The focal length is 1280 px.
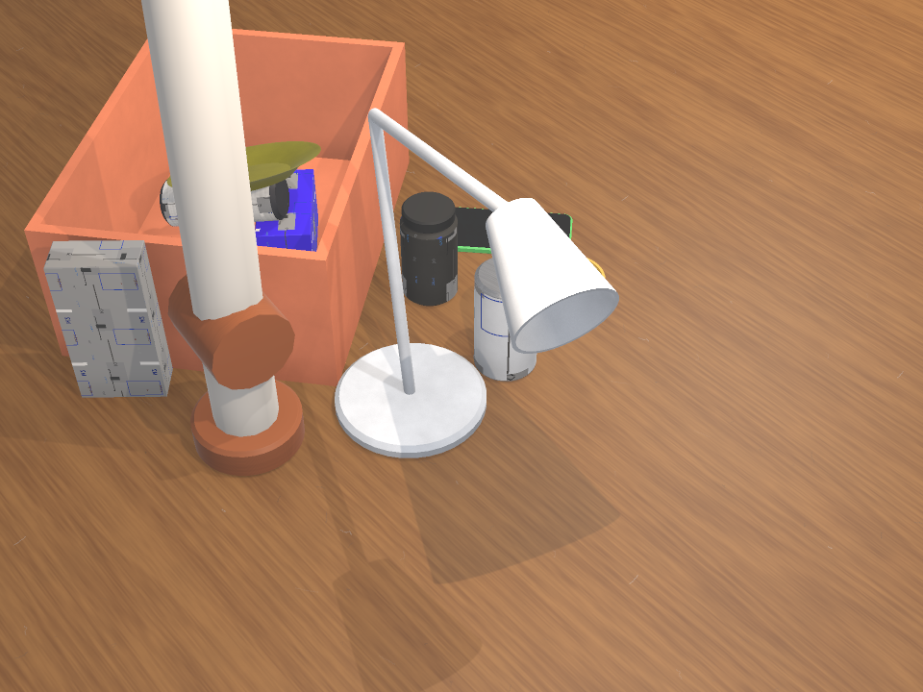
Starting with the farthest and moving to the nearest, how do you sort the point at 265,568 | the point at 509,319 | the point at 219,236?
the point at 265,568 → the point at 219,236 → the point at 509,319

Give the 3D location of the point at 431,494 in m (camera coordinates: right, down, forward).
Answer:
(-0.029, 0.142, 1.221)

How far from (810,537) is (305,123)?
79.2 centimetres

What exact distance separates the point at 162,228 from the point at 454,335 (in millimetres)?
391

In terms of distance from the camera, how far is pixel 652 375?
1.34 meters

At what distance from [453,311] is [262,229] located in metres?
0.23

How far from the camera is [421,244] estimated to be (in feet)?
4.42

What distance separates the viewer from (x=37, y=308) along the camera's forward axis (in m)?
1.41

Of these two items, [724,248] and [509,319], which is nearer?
[509,319]

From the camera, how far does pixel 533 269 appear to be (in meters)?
0.85

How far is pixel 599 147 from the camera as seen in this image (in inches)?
64.27

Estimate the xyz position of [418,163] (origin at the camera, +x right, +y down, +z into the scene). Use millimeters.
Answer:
(-54, -229, 1608)

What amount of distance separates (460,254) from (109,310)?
425 mm

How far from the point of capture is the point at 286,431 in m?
1.23

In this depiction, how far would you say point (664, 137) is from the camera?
1.65m

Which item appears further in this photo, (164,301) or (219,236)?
(164,301)

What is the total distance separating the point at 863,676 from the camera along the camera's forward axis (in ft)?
3.54
